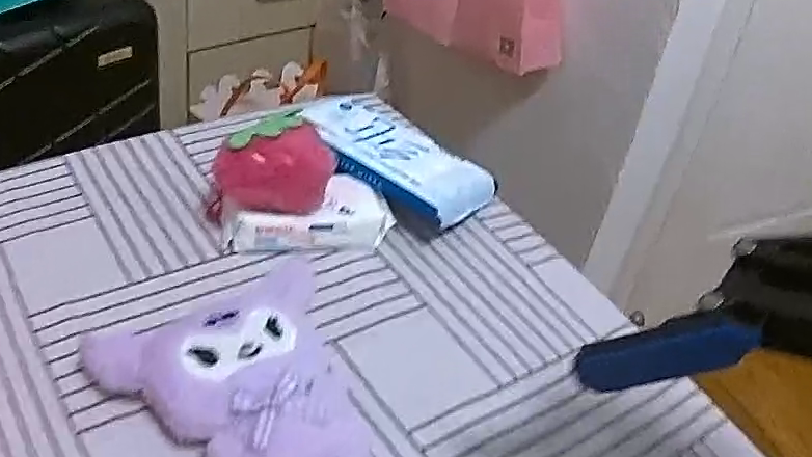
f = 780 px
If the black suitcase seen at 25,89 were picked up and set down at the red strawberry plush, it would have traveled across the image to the right.
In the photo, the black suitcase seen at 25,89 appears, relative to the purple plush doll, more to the left.
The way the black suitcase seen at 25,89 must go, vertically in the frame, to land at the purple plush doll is down.
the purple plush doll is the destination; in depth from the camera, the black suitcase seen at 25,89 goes closer
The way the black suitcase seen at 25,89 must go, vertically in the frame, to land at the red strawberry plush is down.
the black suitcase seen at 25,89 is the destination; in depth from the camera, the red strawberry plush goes farther
